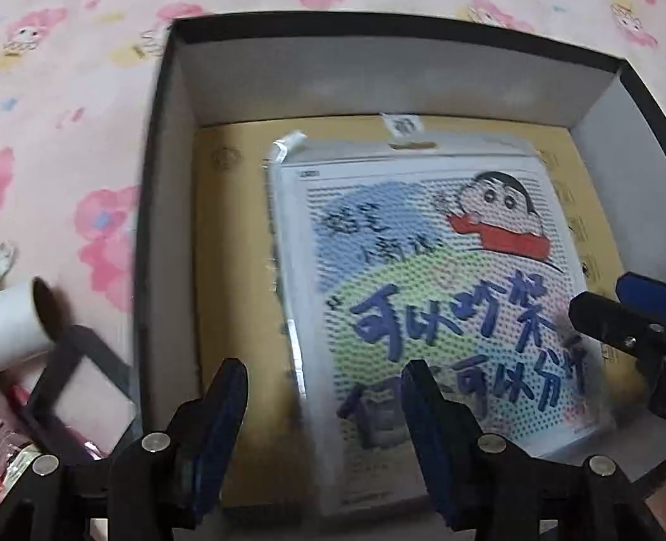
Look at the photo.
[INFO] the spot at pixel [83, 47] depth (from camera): 255 millimetres.
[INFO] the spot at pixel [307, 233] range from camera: 186 millimetres.
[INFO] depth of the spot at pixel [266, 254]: 192 millimetres.
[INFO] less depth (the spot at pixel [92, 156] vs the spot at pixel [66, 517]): The spot at pixel [66, 517].
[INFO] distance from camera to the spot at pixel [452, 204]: 198 millimetres.
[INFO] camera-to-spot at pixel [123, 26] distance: 267 millimetres.
